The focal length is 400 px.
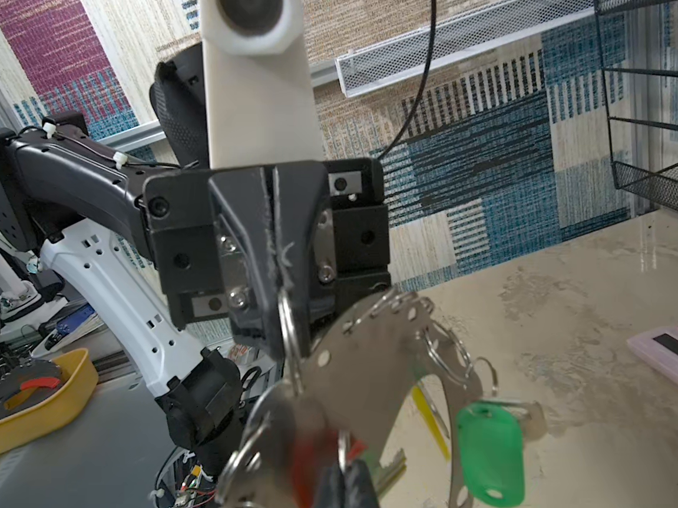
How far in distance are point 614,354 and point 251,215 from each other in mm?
505

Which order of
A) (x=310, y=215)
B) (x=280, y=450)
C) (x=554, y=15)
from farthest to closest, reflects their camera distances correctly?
(x=554, y=15)
(x=310, y=215)
(x=280, y=450)

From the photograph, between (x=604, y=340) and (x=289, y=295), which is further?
(x=604, y=340)

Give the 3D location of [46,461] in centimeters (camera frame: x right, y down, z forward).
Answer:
(-47.7, 31.8, 66.0)

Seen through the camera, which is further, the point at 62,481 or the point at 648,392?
the point at 62,481

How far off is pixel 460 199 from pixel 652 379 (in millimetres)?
402

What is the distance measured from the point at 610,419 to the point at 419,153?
0.46 meters

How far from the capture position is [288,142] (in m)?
0.17

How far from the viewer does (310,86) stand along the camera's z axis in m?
0.16

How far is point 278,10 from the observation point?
136 mm

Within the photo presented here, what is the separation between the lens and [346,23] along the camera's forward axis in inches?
24.71

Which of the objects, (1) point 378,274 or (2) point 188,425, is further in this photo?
(2) point 188,425

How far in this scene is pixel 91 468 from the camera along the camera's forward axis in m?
0.61

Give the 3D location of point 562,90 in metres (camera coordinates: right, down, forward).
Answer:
(0.386, -0.264, 0.676)

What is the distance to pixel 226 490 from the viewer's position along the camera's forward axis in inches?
3.60

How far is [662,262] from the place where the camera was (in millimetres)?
572

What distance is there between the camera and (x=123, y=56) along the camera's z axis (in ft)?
2.07

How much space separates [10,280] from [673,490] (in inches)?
59.80

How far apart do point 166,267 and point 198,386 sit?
13.18 inches

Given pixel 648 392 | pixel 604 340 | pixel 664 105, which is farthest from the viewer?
pixel 664 105

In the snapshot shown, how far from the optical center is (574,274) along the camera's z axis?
0.62m

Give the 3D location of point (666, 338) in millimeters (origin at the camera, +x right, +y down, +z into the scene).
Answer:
(368, 88, 441)

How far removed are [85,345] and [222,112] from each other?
0.89m
